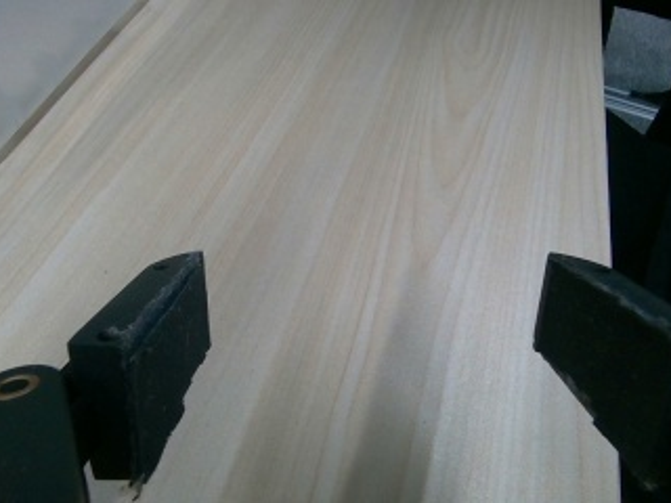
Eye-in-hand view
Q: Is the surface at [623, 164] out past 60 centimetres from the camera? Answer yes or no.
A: no
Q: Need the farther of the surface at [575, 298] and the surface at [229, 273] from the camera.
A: the surface at [229, 273]
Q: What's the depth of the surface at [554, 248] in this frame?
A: ~17.5 centimetres
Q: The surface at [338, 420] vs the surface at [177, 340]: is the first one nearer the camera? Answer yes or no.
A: no
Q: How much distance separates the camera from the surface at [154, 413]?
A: ~6.8 centimetres
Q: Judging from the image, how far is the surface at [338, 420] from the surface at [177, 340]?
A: ~7.3 centimetres
